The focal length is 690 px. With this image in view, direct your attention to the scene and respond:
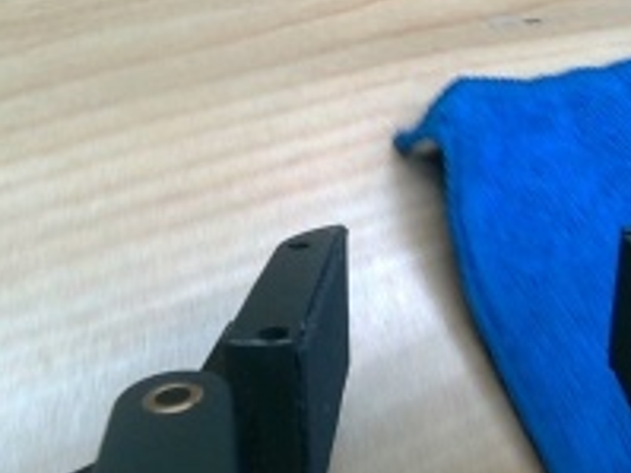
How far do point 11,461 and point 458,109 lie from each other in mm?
108

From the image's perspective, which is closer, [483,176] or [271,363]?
[271,363]

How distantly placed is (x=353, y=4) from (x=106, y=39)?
6.0 centimetres

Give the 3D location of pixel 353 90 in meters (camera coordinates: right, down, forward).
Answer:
(0.009, -0.034, 0.160)

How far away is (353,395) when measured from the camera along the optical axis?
121 mm

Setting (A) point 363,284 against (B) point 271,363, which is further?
(A) point 363,284

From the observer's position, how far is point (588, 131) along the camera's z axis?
0.160 m

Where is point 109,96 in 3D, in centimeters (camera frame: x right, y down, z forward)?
(-4.2, -2.9, 15.0)

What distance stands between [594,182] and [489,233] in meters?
0.033

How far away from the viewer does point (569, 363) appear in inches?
5.00

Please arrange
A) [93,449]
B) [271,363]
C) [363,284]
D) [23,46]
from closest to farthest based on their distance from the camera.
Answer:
1. [271,363]
2. [93,449]
3. [363,284]
4. [23,46]

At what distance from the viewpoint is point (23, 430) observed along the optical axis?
11.2cm

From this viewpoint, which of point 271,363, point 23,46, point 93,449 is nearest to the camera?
point 271,363

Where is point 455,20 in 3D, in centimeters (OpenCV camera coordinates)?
(3.7, -5.7, 18.0)

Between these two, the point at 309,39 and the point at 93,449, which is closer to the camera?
the point at 93,449

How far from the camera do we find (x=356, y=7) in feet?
0.579

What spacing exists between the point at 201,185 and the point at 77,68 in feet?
0.128

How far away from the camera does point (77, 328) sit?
0.121 meters

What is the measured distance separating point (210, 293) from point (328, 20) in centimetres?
8.1

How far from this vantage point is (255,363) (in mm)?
73

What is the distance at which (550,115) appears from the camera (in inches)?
6.33

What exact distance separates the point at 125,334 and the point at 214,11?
0.084 metres

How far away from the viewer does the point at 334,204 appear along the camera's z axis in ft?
0.466
